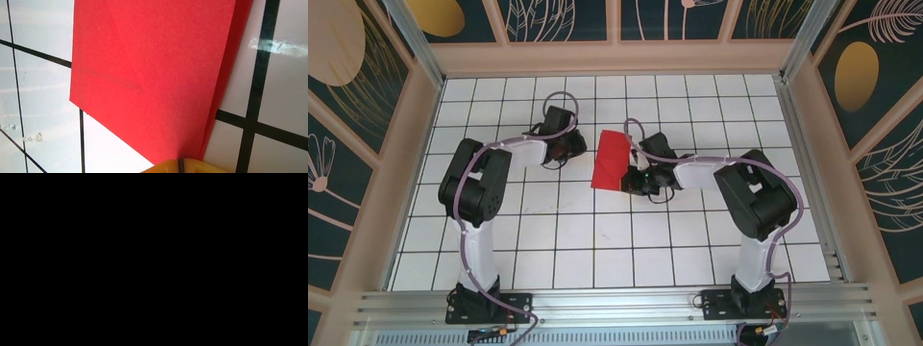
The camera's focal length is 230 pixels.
Input: How should the TCP move vertically in its camera image, up or down, to point straight at the paper at (161, 50)?
Output: up
Input: What's the depth to the paper at (161, 50) in cm? Round it. Just the number.
Output: 9
